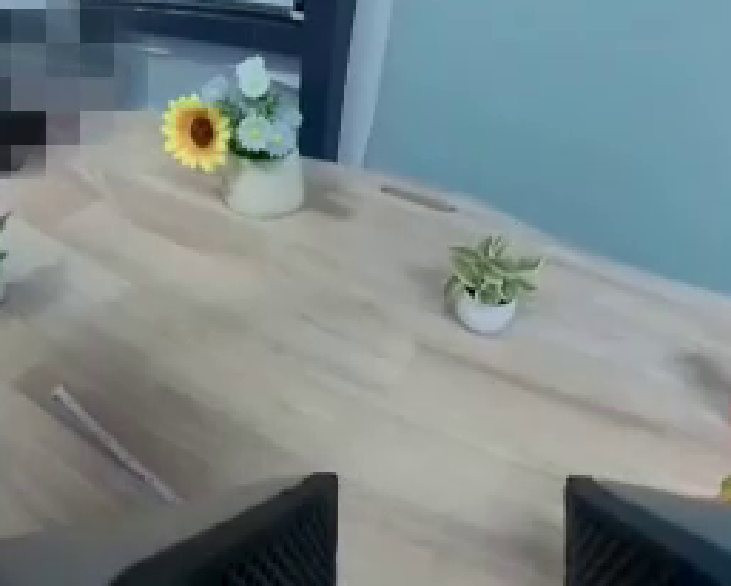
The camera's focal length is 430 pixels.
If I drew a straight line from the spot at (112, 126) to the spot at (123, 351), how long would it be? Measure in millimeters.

around 596 mm

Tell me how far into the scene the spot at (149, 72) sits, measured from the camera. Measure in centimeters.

around 119.0 cm

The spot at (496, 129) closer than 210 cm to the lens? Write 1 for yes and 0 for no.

1

